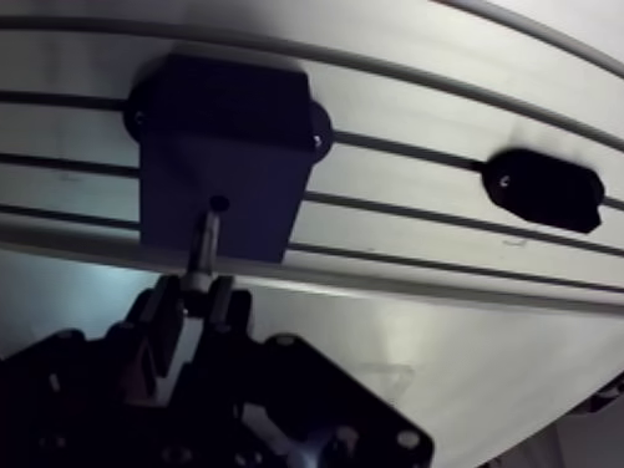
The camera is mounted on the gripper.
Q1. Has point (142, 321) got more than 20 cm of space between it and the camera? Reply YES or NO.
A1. NO

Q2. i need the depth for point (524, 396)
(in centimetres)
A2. about 56.3 cm

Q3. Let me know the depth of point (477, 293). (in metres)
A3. about 0.397 m

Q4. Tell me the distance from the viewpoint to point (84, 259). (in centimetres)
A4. about 32.6 cm

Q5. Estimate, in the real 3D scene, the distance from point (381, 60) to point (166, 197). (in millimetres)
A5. about 135 mm

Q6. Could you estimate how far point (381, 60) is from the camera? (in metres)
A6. about 0.246 m

